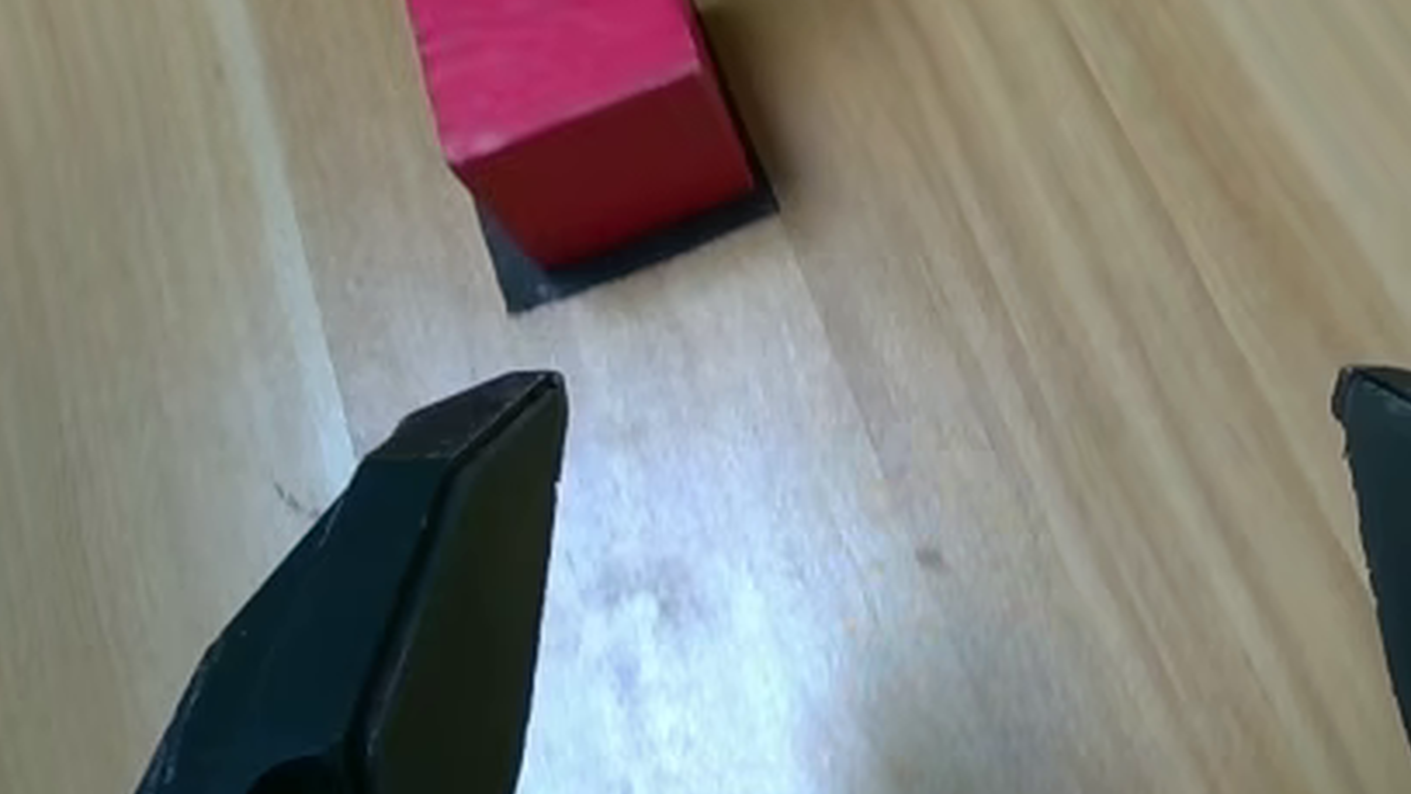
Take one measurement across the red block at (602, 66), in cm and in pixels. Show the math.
Real span ≈ 4.1 cm
Edges: (440, 132), (697, 29)
Span in the image = sqrt((697 - 440)^2 + (132 - 29)^2) = 277 px
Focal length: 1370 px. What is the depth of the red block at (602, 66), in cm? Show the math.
Depth = focal length * real span / span in the image = 1370 * 4.1 / 277 = 20.3 cm
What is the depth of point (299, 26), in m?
0.259
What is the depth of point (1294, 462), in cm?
20.3
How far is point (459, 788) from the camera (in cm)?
9.4
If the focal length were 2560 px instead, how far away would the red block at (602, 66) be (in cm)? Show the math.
Depth = focal length * real span / span in the image = 2560 * 4.1 / 277 = 37.9 cm
